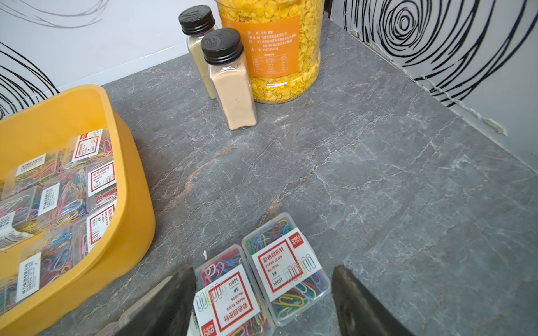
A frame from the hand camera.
If the yellow box at <77, 112> were pushed sideways toward the image's middle, would it go left or right?
Answer: Right
Would turning the camera right swing it away from or toward the yellow box at <77, 112>?
Answer: Away from
